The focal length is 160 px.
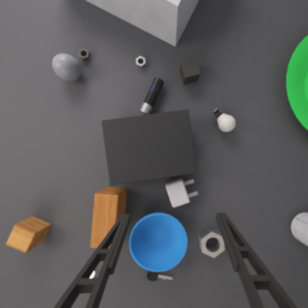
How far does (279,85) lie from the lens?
0.263 meters

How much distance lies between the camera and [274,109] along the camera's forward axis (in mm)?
263

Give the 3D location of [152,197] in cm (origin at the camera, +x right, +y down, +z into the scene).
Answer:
(0.0, 7.8, 28.4)

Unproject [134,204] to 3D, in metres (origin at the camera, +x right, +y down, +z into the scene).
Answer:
(-0.032, 0.091, 0.287)

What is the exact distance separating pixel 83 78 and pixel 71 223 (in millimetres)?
261

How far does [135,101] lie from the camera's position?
0.290 m

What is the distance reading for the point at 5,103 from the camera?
0.314 meters

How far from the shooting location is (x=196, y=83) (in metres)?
0.279

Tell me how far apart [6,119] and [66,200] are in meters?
0.179

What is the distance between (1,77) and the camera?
316 mm

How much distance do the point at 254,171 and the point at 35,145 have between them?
0.398 metres

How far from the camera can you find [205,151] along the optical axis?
275 millimetres

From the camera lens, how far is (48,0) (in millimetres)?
309

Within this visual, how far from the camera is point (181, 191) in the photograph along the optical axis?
0.257m

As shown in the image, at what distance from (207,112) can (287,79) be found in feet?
0.484

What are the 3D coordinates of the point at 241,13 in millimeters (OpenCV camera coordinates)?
(164, -264, 272)

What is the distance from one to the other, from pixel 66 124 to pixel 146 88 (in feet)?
0.514

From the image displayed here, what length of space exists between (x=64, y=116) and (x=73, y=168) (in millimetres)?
95
